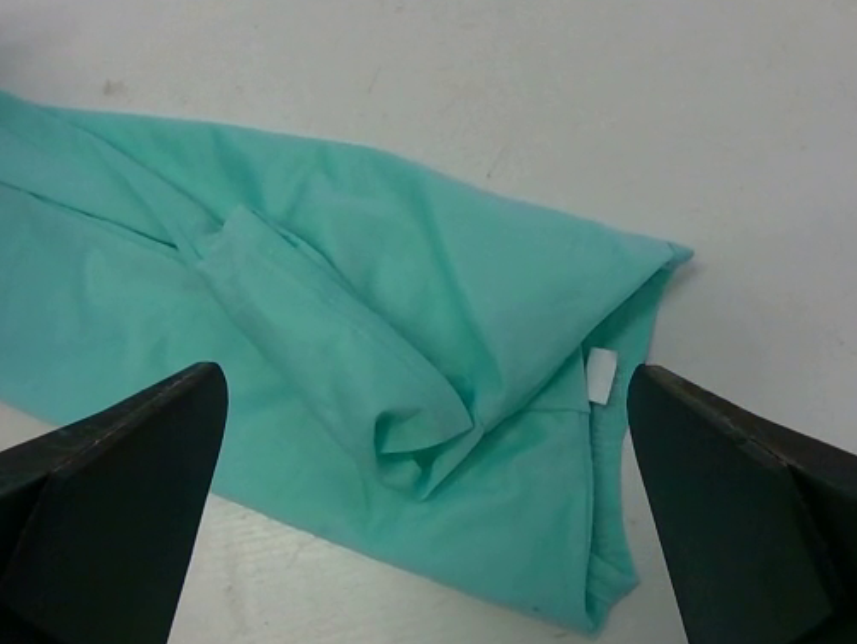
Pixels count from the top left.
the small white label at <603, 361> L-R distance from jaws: 8.3 centimetres right.
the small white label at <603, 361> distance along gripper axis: 8.9 centimetres.
